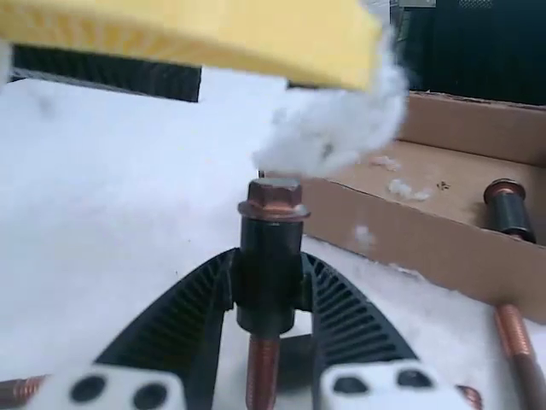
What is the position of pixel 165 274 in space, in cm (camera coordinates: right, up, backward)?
(-6.5, -3.9, -21.9)

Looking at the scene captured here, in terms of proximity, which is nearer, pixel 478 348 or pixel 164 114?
pixel 478 348

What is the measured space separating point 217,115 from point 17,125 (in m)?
0.227

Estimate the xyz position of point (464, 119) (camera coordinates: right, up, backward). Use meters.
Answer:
(0.139, 0.065, -0.291)

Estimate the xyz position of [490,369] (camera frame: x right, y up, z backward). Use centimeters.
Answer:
(8.4, -6.5, -15.3)

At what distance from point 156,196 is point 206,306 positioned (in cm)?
21.1

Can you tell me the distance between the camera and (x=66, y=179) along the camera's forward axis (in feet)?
1.056

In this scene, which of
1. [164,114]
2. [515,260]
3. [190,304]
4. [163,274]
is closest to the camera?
[190,304]

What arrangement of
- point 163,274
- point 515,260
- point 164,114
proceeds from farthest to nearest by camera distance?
point 164,114
point 163,274
point 515,260

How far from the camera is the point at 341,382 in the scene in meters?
0.074

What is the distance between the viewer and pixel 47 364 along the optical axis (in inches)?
6.75

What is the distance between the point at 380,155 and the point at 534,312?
0.575 ft

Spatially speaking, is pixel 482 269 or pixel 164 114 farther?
pixel 164 114

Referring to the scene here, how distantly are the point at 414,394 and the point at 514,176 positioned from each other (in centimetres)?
25.6

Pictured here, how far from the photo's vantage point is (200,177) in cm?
31.7

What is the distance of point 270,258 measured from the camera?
11.6 centimetres

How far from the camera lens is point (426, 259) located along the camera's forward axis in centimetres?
18.1

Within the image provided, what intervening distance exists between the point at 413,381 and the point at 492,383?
98 mm

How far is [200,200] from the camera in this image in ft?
0.942

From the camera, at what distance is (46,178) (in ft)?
1.064

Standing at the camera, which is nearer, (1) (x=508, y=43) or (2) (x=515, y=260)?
(2) (x=515, y=260)

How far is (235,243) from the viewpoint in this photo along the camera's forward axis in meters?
0.240

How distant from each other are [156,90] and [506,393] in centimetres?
16.5
